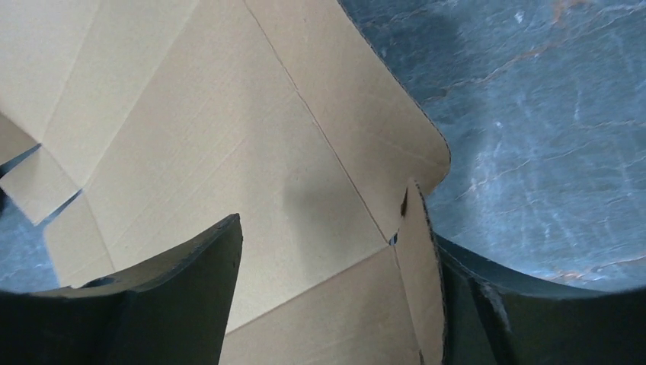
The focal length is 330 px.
Tell me how far into the scene point <391, 310> sits, measured from the camera. I need it in cm. Roughly is fine. Write numbers in words.
Answer: twenty centimetres
Depth check: which is nearer the camera, point <549, 274> or point <115, 76>?
Answer: point <549, 274>
Point <92, 160> vs point <350, 237>: is the first one farther from the camera? (yes/no)
Answer: yes
I wonder if point <187, 17> is further away from the camera than point <477, 49>. (yes/no)
Answer: yes
What's the spatial distance between point <350, 237> and point <187, 17>? I need it in cm. Roughly is fine. Write numbers in words.
Answer: eighteen centimetres
Distance between point <92, 160> and point <477, 49> please
I need it in cm. Roughly is fine. Write numbers in words.
Answer: thirty-one centimetres
Between point <549, 274> and point <115, 76>, what's the distance? I need it in cm. Roughly is fine. Write numbers in words.
Answer: thirty-three centimetres
